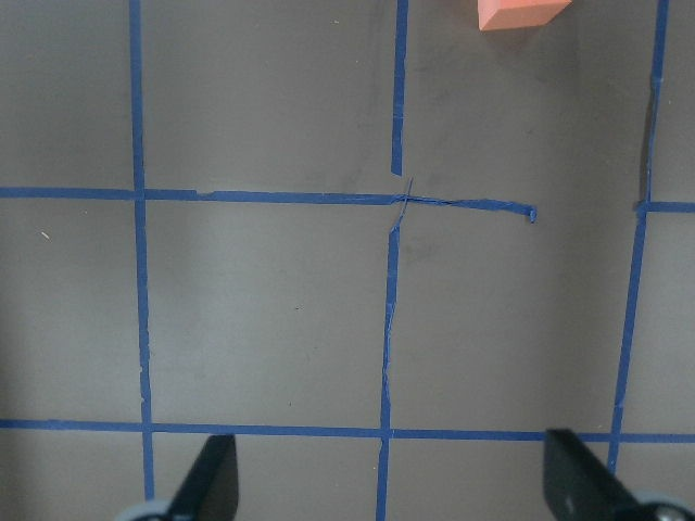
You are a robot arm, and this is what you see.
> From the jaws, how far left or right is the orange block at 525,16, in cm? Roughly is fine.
Best guess: 13 cm to the right.
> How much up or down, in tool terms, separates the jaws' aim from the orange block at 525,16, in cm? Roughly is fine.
Target offset 24 cm up.
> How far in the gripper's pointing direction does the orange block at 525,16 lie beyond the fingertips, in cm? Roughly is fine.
Estimated 29 cm.
